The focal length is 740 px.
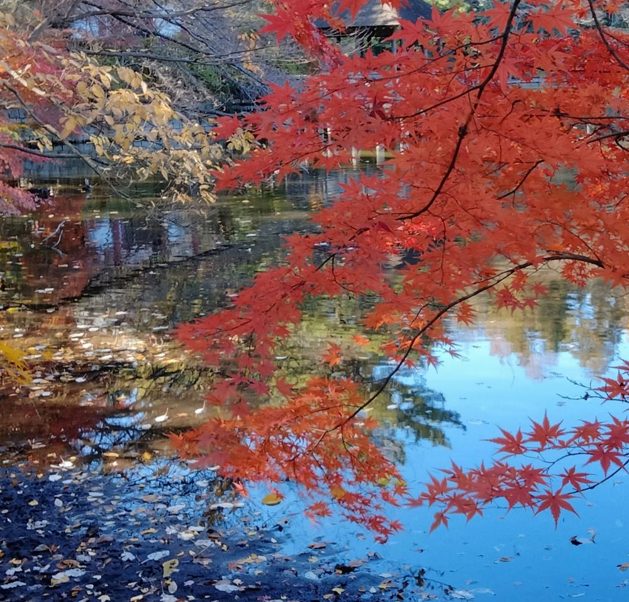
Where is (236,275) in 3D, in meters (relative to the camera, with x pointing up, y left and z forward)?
(0.32, 1.00, 9.47)

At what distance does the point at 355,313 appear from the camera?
7734 millimetres

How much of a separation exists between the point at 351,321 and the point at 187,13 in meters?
3.28

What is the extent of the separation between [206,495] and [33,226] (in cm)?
1102

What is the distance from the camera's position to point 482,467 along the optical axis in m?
2.68

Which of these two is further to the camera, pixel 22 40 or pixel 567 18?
pixel 22 40

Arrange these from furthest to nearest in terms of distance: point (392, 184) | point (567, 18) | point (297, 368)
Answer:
point (297, 368)
point (392, 184)
point (567, 18)

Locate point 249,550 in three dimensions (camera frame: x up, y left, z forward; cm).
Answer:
(-124, 32, 368)

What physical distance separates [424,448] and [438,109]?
114 inches

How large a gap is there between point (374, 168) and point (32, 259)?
10.7 meters

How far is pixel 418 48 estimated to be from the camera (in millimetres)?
2719

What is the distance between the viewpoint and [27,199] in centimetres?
1286

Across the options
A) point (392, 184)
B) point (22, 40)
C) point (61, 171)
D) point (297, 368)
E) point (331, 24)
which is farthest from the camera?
point (61, 171)

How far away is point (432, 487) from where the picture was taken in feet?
8.84

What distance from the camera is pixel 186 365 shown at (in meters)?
6.38

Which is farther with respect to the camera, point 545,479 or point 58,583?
point 545,479

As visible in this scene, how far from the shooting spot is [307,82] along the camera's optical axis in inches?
91.8

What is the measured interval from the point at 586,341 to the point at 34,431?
4.65 m

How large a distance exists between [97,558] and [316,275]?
1.91m

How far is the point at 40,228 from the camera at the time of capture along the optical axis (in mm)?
13578

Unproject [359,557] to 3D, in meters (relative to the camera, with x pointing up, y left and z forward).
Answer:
(-1.26, -0.22, 3.62)

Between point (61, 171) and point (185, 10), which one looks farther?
point (61, 171)

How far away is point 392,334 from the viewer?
6895mm
